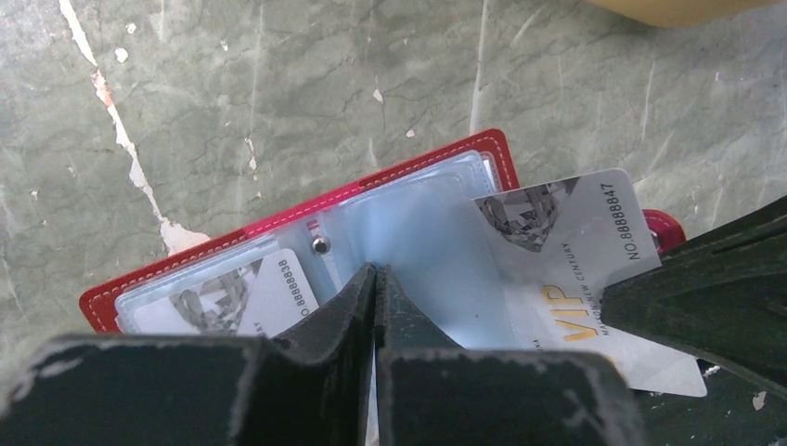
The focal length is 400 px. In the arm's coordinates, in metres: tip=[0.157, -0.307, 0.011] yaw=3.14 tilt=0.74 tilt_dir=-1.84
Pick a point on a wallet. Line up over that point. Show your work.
Wallet: at (394, 220)
Spot straight below the gripper: (373, 268)
Error right in the picture ~ 0.006 m
Error up in the picture ~ 0.020 m
Picture right, in the arm's axes = (cos(yaw), sin(yaw)) = (cos(3.14), sin(3.14)) = (-1.000, 0.002)
Picture up, in the arm's axes = (-sin(yaw), cos(yaw)) = (-0.002, -1.000)
Move = error right * picture right + error up * picture up = 0.006 * (-1.000, 0.002) + 0.020 * (-0.002, -1.000) = (-0.006, -0.020) m
Target = tip + move = (0.157, -0.307) + (-0.006, -0.020) = (0.151, -0.327) m
Distance to move = sqrt((-0.006)**2 + (-0.020)**2) = 0.021 m
Lined up before moving (within 0.02 m)? 0.021 >= 0.02, so no
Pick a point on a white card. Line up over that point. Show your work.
White card: at (566, 232)
Spot straight below the gripper: (373, 268)
Error right in the picture ~ 0.046 m
Error up in the picture ~ 0.022 m
Picture right, in the arm's axes = (cos(yaw), sin(yaw)) = (cos(3.14), sin(3.14)) = (-1.000, 0.002)
Picture up, in the arm's axes = (-sin(yaw), cos(yaw)) = (-0.002, -1.000)
Move = error right * picture right + error up * picture up = 0.046 * (-1.000, 0.002) + 0.022 * (-0.002, -1.000) = (-0.046, -0.022) m
Target = tip + move = (0.157, -0.307) + (-0.046, -0.022) = (0.111, -0.329) m
Distance to move = sqrt((-0.046)**2 + (-0.022)**2) = 0.051 m
Lined up before moving (within 0.02 m)? 0.051 >= 0.02, so no
